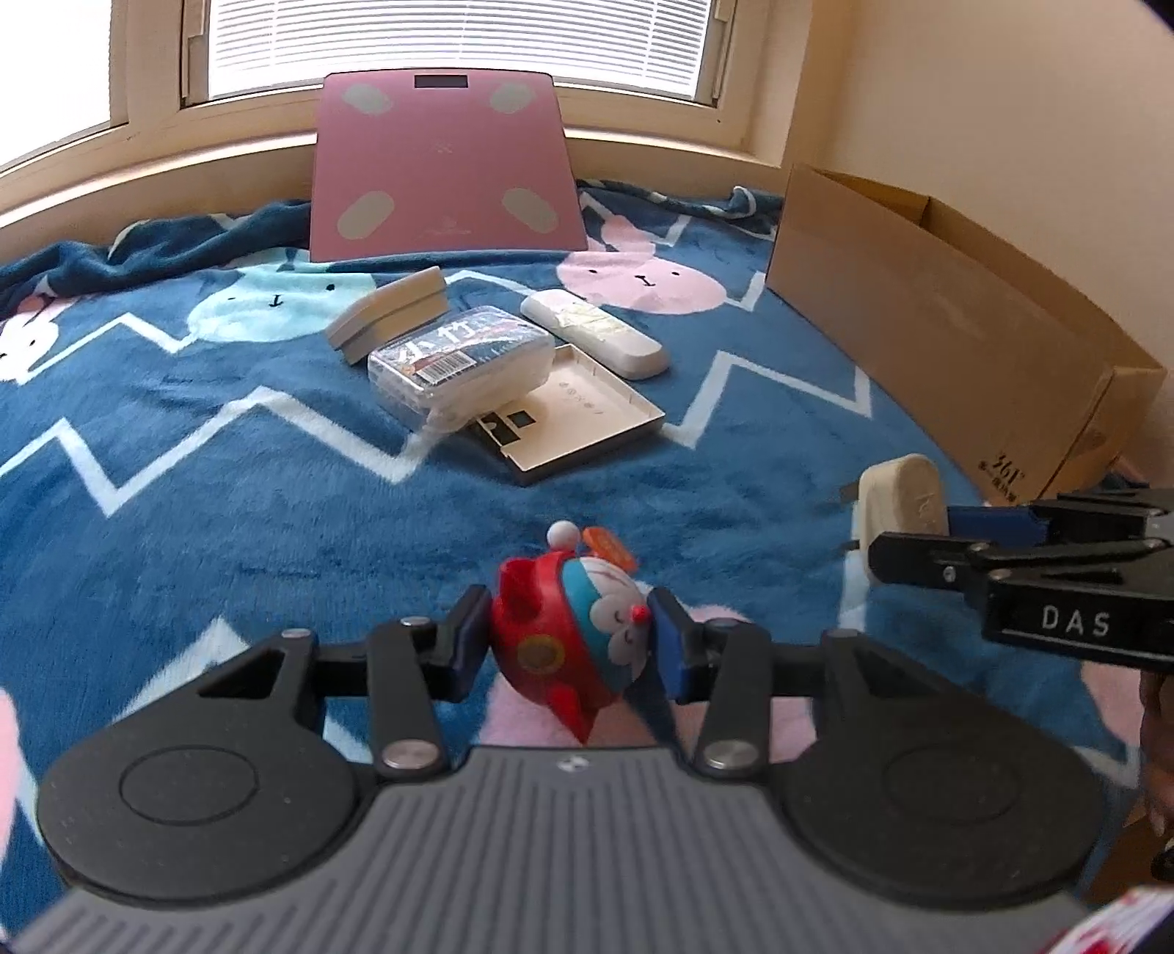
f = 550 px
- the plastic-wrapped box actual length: 4 inches
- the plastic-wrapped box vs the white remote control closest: the plastic-wrapped box
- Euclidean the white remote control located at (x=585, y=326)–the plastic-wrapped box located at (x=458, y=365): 5 inches
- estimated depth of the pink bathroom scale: 18 inches
